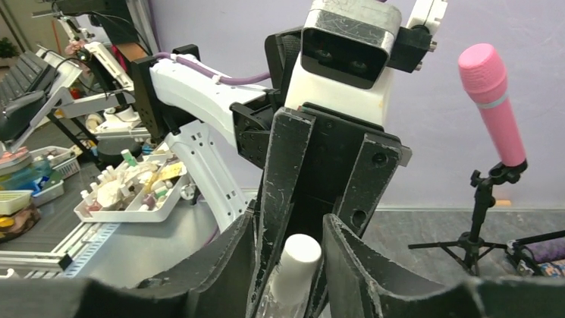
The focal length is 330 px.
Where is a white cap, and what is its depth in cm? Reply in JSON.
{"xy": [293, 272], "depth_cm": 13.4}
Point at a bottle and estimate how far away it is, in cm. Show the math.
Pixel: (284, 299)
Edge pixels: (264, 289), (307, 302)
Size in the image = √((307 − 264)² + (302 − 289)²) = 45 px
Physical size ≈ 2.1 cm
Distance from the camera = focal length × physical size ÷ size in the image = 330 × 2.1 ÷ 45 = 15.4 cm
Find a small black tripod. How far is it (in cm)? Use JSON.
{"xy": [503, 174], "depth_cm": 47.2}
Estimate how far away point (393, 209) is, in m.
0.75
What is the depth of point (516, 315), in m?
0.03
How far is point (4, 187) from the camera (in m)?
2.39
